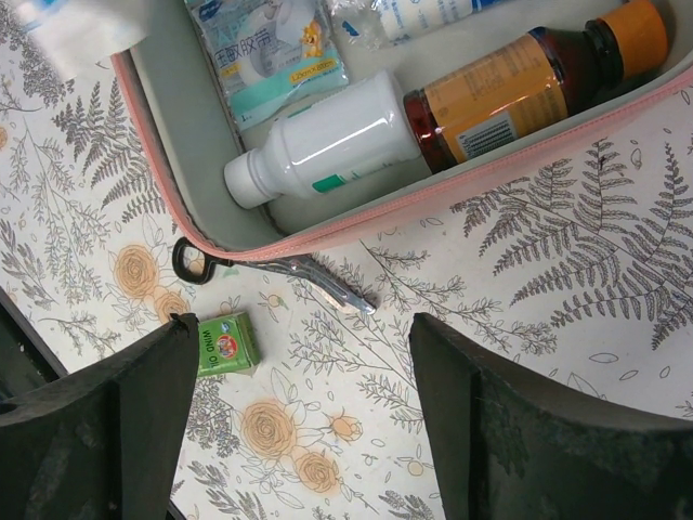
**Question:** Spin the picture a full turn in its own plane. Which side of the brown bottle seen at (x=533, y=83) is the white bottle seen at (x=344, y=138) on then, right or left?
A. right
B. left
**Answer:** B

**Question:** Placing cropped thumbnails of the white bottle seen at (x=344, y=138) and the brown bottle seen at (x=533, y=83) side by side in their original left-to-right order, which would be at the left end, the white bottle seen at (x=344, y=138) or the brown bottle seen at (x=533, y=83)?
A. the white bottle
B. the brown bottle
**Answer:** A

